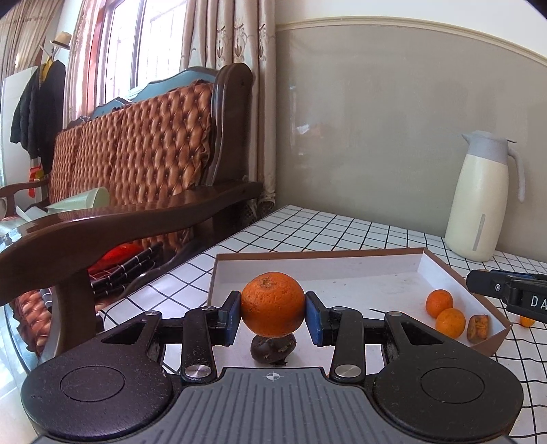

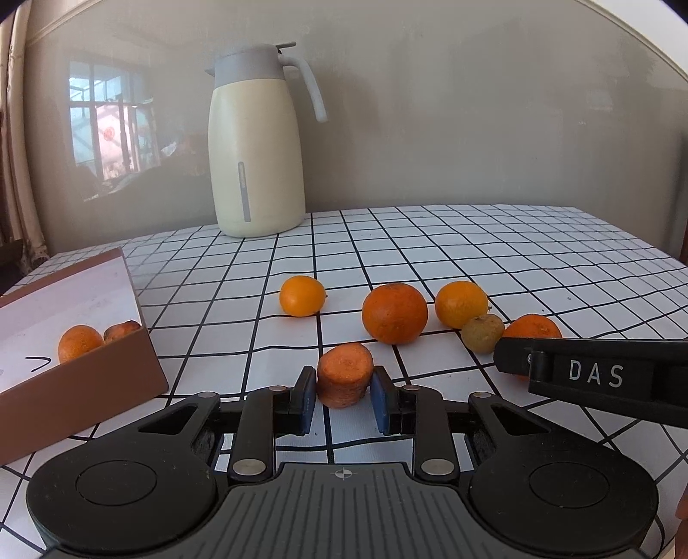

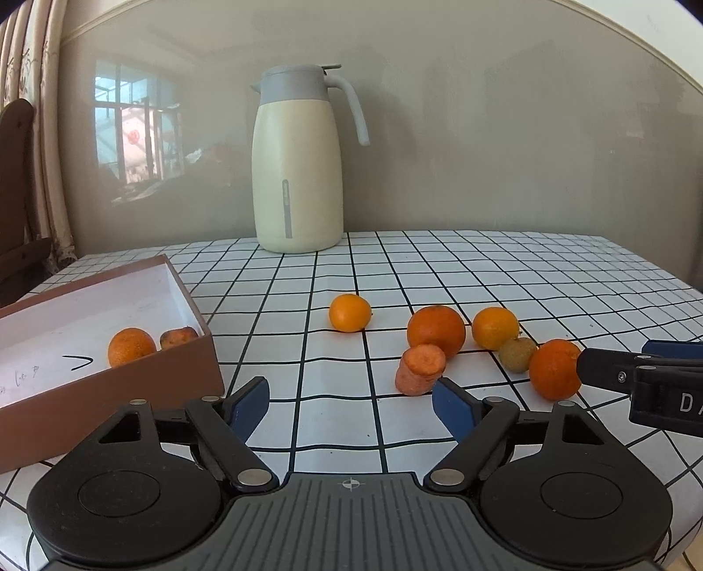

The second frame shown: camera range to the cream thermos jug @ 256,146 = 14 inches
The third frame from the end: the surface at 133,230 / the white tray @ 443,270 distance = 19 inches
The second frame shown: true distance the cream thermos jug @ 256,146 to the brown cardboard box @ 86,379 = 13 inches
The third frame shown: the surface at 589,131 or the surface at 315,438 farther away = the surface at 589,131
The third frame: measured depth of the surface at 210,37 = 16 inches
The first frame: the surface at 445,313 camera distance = 9 inches
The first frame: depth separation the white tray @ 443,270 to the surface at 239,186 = 11 inches
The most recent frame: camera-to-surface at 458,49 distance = 17 inches
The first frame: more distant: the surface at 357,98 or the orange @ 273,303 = the surface at 357,98
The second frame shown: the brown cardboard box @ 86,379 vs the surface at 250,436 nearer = the surface at 250,436
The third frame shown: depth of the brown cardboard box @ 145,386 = 6 inches
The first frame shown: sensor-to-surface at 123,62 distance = 48 inches
